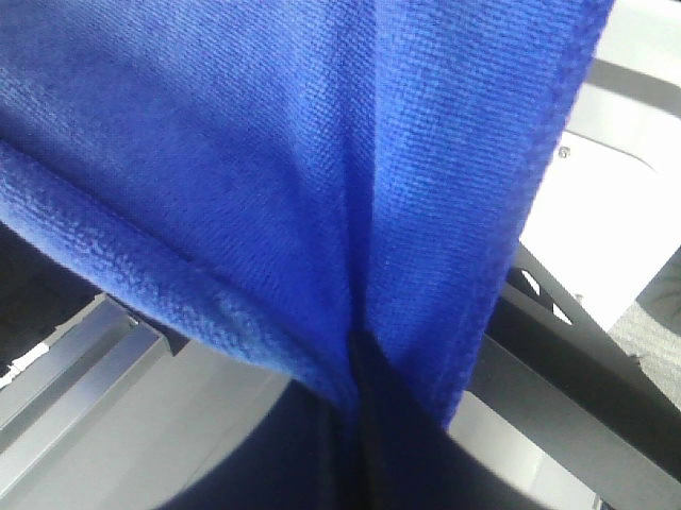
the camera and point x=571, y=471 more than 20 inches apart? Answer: nope
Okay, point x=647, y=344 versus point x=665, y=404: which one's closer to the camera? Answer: point x=665, y=404
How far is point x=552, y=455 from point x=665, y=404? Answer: 2.8 inches
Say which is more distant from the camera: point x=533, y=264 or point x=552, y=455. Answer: point x=533, y=264
